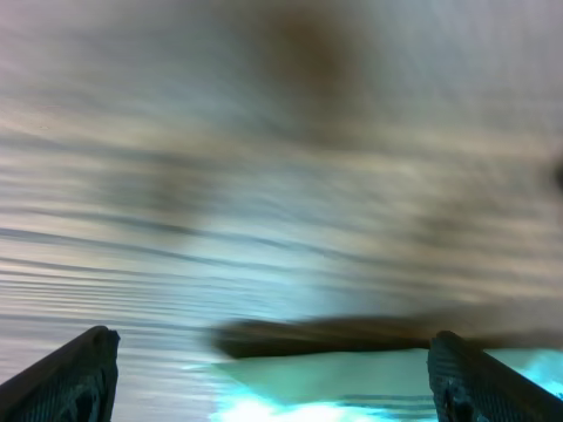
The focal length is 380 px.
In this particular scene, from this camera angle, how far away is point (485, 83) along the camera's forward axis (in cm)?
9.4

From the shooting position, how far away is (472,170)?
0.104m

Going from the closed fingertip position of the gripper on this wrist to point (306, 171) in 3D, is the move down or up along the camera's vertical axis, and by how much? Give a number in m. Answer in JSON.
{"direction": "up", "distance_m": 0.045}

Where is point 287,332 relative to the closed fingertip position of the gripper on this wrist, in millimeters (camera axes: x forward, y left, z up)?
(35, -2, -7)

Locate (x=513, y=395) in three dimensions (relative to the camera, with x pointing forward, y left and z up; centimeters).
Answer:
(6.5, -4.0, -3.2)

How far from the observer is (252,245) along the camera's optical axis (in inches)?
4.52

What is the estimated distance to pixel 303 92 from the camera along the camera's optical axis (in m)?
0.095

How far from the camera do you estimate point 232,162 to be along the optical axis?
0.340 feet

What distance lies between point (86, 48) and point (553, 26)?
0.365 ft

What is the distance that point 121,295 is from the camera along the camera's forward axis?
0.124 meters

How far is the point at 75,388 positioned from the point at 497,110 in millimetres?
119

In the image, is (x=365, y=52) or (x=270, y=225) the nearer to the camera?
(x=365, y=52)

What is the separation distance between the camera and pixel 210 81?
95mm

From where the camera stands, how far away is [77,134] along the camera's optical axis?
10.1cm

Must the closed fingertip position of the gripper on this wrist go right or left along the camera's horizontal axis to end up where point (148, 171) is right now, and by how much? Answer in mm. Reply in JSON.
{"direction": "left", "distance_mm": 37}

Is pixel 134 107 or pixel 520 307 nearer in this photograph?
pixel 134 107

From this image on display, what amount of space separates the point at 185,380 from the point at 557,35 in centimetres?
15.4

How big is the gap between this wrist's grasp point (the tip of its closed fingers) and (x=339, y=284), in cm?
3.3

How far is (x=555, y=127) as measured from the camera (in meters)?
0.098

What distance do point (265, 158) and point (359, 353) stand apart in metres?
0.077

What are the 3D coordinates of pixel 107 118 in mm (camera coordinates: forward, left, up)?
(99, 46, 24)

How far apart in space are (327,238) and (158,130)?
0.056 metres

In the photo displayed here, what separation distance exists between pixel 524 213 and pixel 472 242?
0.016 metres

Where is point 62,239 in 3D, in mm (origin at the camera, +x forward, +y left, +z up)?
(115, 66, -9)
